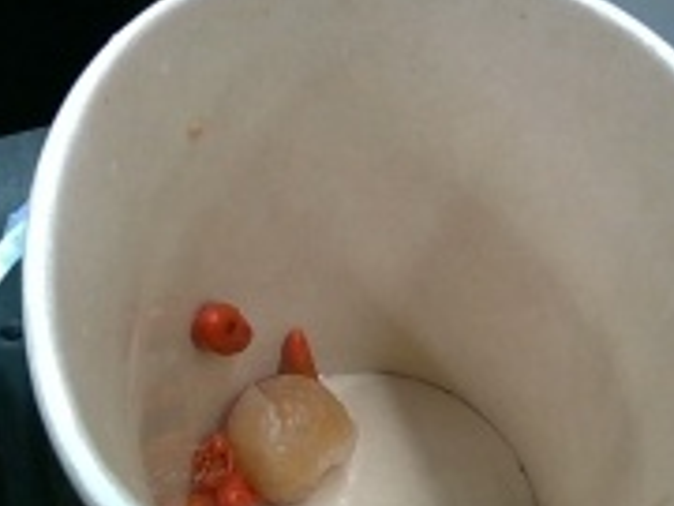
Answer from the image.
> Which is closer to the camera if you compare pixel (526, 159) and pixel (301, 474)? Tell me briefly.
Going with pixel (526, 159).
> How far away from the viewer does pixel (271, 234) sit? Tell me briefly.
Looks like 134 mm.
> Looking from the camera, how much further away is pixel (462, 99) than pixel (54, 504)? Tell me briefly.
About 31 mm.
> Of pixel (372, 174) and pixel (511, 88), which has the smaller depth? Answer in a sentence.
Pixel (511, 88) is the nearer one.
